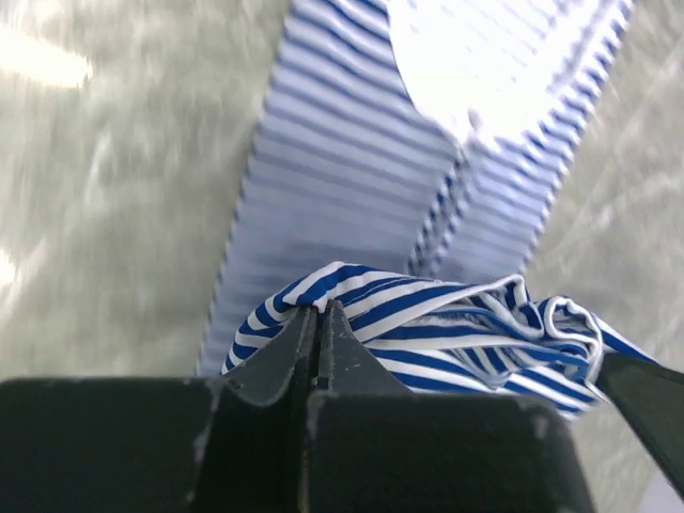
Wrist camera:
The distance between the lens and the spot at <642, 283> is 15.3 in.
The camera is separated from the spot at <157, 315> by 7.3 in.
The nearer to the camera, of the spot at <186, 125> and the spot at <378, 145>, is the spot at <186, 125>.
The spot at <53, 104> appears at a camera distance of 5.7 in.
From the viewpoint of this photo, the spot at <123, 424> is 1.2 in away.
